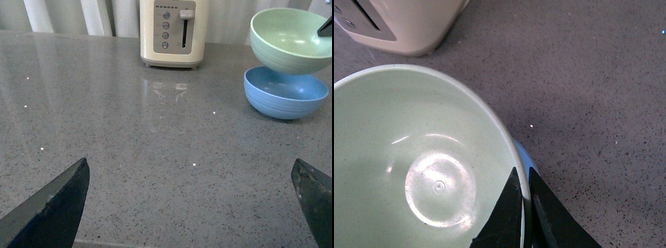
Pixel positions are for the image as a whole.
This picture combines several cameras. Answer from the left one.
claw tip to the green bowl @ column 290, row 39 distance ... 443mm.
